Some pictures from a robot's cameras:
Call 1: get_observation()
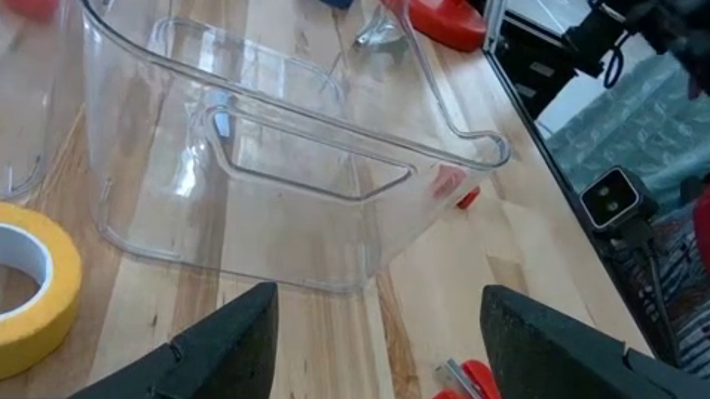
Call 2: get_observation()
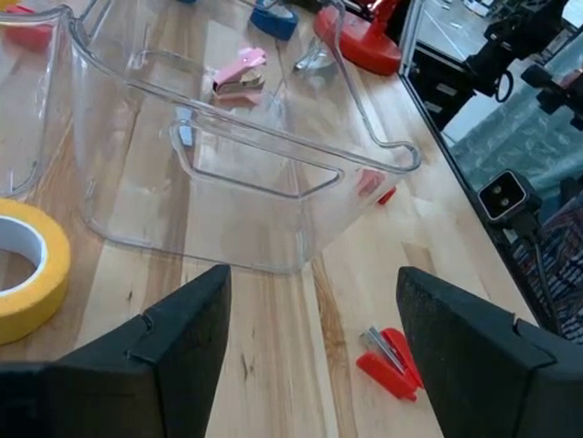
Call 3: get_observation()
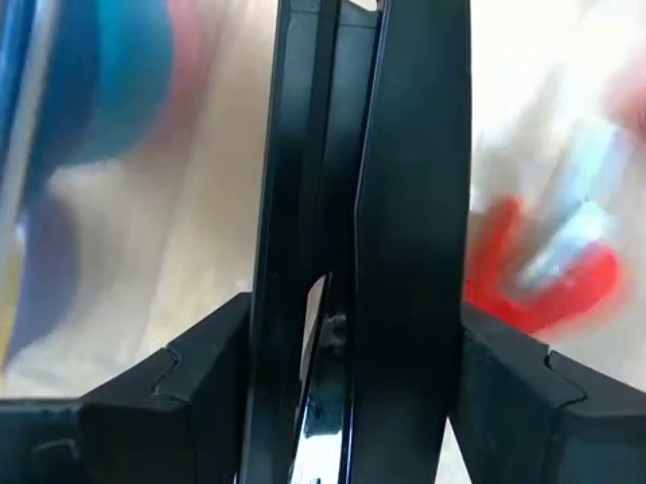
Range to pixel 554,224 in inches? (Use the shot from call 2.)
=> 17.2 inches
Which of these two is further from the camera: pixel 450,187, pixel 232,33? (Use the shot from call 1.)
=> Pixel 232,33
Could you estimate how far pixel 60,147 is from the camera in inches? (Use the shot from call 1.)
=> 10.1 inches
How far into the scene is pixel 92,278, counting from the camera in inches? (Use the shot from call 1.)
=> 8.2 inches
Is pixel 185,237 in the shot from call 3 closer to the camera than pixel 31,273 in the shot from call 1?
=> Yep
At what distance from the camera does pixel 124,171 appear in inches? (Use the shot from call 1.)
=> 7.6 inches
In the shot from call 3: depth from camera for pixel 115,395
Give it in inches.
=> 2.3 inches
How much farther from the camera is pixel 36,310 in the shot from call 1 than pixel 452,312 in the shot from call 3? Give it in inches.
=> 3.0 inches
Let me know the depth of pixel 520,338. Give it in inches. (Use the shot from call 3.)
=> 3.2 inches
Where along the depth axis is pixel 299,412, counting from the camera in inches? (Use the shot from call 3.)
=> 3.6 inches
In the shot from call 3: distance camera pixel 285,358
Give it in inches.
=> 3.4 inches
